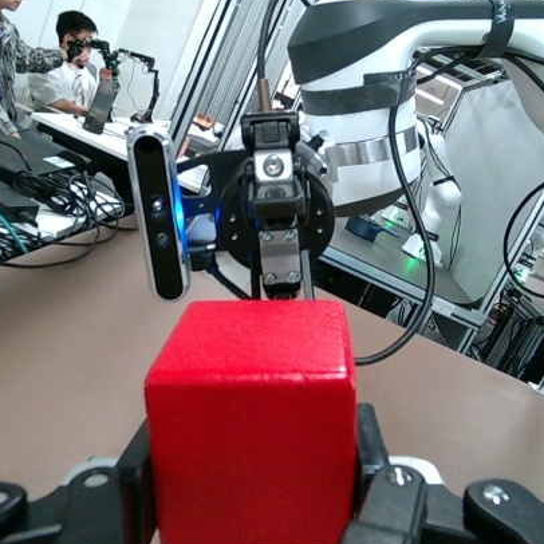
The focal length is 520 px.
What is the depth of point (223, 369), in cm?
12.4
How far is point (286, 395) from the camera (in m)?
0.121
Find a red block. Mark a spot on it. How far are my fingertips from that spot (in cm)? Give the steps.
Where the fingertips would meet: at (260, 431), depth: about 16.4 cm
Red block: at (252, 377), depth: about 12.2 cm
Forward = object depth - fingertip depth = 12.2 - 16.4 = -4.2 cm
Right of the fingertips: about 0.1 cm
Down from the fingertips: about -2.9 cm
Distance = sqrt(forward^2 + right^2 + down^2) = sqrt((-4.2)^2 + 0.1^2 + (-2.9)^2) = 5.1 cm
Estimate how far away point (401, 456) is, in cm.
78.7
